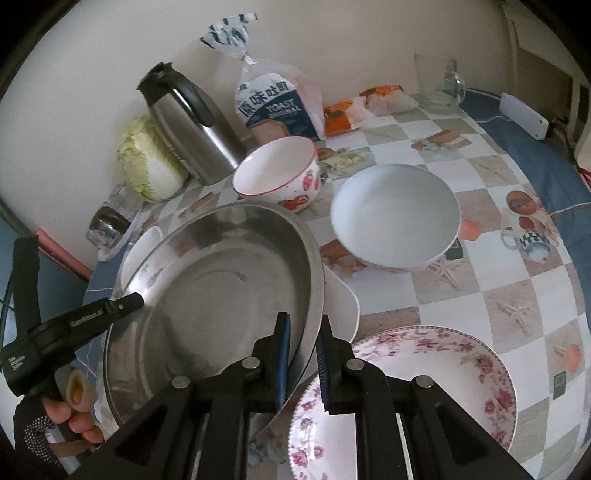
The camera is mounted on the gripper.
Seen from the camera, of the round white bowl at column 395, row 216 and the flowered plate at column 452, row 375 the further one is the round white bowl.
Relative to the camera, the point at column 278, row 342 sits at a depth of 9.5 cm.
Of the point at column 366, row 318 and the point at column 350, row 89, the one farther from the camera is the point at column 350, row 89.
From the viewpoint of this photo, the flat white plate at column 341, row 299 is 18.2 cm away.
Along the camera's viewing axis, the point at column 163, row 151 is 38.0 cm out.
